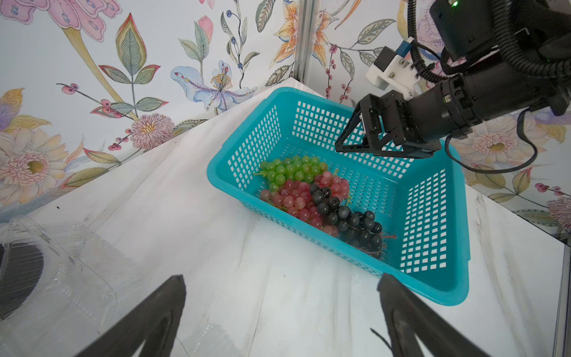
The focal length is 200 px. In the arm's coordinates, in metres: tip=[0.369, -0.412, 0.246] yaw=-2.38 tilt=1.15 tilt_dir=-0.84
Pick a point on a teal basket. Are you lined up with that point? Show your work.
Teal basket: pixel (413, 192)
Going straight down, the gripper lands at: (273, 325)
Error right in the picture ≈ 0.258 m
Error up in the picture ≈ 0.189 m
Picture right, in the arm's axes = (cos(yaw), sin(yaw)) = (cos(-2.38), sin(-2.38)) = (-0.724, -0.690)
Picture up, in the arm's axes = (-sin(yaw), cos(yaw)) = (0.690, -0.724)
Move = error right · picture right + error up · picture up = 0.258 · (-0.724, -0.690) + 0.189 · (0.690, -0.724) = (-0.056, -0.315) m
Target = tip + move = (0.369, -0.412) + (-0.056, -0.315) = (0.313, -0.727) m
Distance to move = √((-0.056)² + (-0.315)²) = 0.320 m
Lined up (within 0.02 m)? 0.320 ≥ 0.02, so no
